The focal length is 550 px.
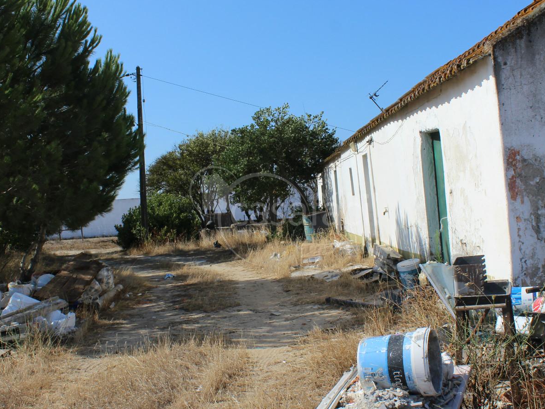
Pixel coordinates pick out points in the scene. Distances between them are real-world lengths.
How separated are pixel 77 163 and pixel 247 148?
903cm

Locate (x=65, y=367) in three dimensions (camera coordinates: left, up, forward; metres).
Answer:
(2.07, -1.64, 5.50)

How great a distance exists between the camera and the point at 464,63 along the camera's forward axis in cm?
602

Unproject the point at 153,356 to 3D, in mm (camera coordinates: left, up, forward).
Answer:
(1162, -1485, 5315)

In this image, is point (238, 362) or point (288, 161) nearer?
point (238, 362)

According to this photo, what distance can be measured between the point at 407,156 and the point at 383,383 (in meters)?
5.88

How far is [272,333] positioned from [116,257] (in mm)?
11720

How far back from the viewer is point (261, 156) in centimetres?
1799

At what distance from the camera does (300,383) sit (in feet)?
14.5

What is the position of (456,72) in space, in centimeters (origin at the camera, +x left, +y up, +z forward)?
(-211, 152, 627)

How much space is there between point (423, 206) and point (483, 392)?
4.76 m

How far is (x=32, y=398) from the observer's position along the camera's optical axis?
4.65 meters

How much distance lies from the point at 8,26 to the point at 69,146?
2.15m

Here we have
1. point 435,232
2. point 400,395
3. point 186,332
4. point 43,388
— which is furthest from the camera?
point 435,232

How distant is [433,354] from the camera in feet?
11.1

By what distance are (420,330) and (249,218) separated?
1959cm

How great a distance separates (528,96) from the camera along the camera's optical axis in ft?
18.7

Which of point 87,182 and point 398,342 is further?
point 87,182

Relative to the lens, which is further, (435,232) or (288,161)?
(288,161)

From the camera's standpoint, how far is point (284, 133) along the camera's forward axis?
18.1 metres

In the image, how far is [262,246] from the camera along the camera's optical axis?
50.3 ft

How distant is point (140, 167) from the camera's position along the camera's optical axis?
18.7m

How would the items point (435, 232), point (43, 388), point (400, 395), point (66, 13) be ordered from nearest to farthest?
point (400, 395)
point (43, 388)
point (435, 232)
point (66, 13)
